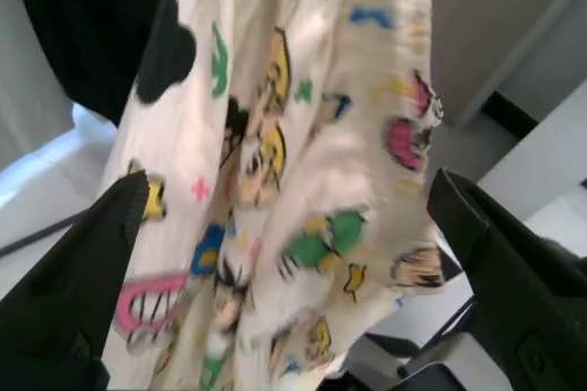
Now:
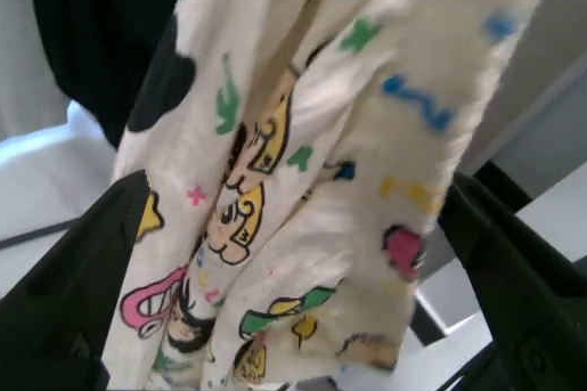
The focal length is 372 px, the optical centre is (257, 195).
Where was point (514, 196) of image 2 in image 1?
[521, 122]
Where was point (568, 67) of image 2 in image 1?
out of view
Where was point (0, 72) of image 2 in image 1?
out of view
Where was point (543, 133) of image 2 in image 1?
[545, 55]
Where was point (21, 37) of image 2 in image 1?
[11, 53]
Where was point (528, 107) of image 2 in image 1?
[526, 31]
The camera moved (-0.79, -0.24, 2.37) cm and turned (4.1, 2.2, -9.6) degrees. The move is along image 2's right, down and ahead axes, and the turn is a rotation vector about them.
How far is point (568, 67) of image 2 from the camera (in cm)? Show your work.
Same point in image 1: out of view, so can't triangulate
Depth by eye ≈ 105.0 cm
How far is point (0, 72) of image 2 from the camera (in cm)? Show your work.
Same point in image 1: out of view, so can't triangulate
Depth by eye ≈ 91.2 cm
